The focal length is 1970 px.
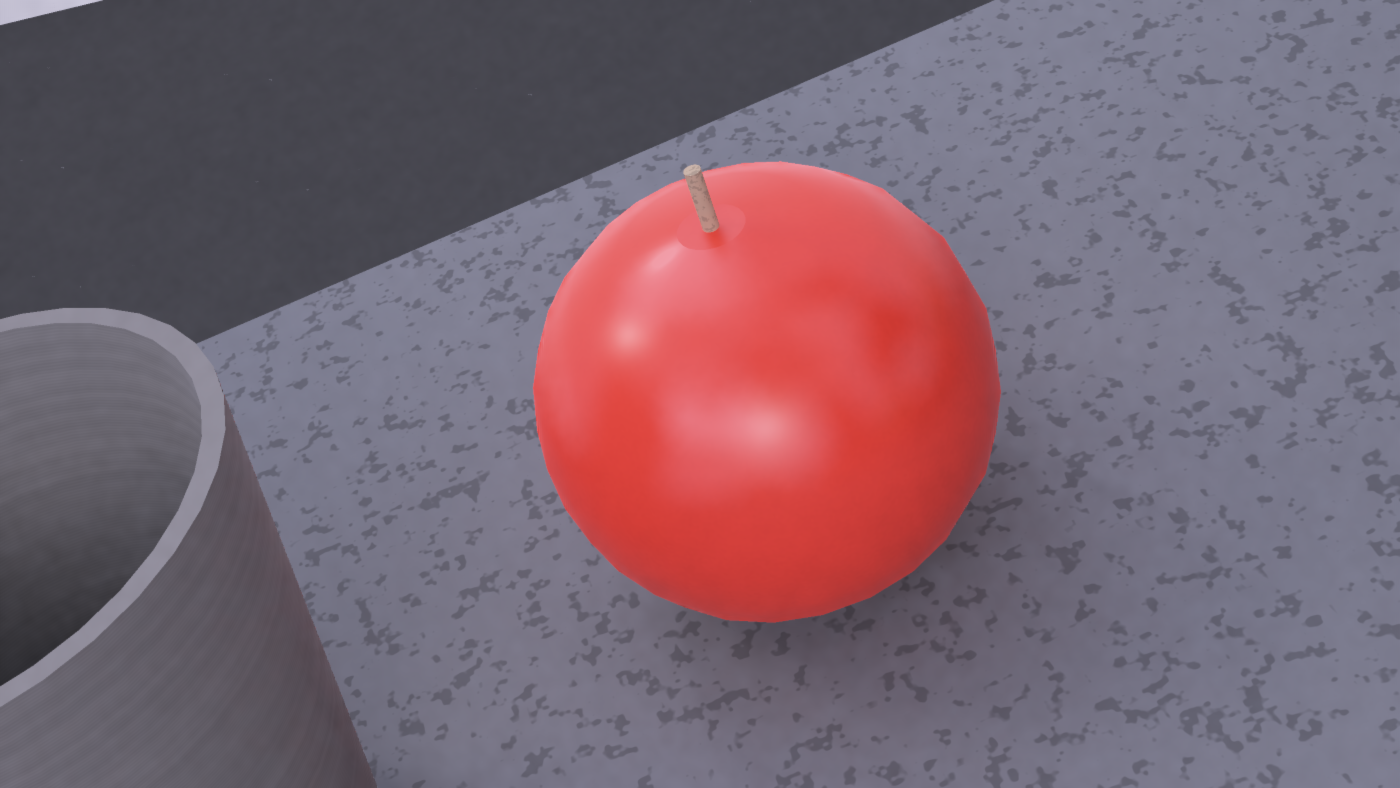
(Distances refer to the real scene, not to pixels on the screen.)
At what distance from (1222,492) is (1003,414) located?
0.134 feet

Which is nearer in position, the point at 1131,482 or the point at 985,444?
the point at 985,444

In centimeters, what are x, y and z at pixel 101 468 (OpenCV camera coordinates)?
(-8.4, 1.0, 27.6)

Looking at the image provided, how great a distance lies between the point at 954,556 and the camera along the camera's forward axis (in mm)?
310

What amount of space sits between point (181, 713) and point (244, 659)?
0.45 inches

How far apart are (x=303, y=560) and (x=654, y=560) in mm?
94

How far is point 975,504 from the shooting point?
1.038 ft

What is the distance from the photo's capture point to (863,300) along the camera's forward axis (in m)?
0.27

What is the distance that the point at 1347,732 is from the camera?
0.27 m

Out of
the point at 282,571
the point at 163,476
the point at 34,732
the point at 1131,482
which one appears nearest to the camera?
the point at 34,732

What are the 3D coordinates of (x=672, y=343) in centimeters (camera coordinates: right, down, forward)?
(-0.4, -0.7, 27.0)

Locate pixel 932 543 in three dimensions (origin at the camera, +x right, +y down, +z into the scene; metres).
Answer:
(0.034, 0.022, 0.288)

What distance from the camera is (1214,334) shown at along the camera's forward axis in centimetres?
33.0

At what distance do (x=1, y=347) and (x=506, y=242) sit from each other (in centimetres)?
15.1

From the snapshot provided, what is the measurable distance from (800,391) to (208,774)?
0.09 meters

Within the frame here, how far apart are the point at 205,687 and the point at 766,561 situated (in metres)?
0.08

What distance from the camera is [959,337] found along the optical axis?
0.914 ft

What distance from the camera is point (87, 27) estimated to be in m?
2.68

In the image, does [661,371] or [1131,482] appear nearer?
[661,371]

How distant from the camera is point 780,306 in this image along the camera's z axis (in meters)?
0.27

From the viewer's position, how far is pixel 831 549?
0.28 metres

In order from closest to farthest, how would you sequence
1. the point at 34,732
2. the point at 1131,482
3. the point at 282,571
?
1. the point at 34,732
2. the point at 282,571
3. the point at 1131,482
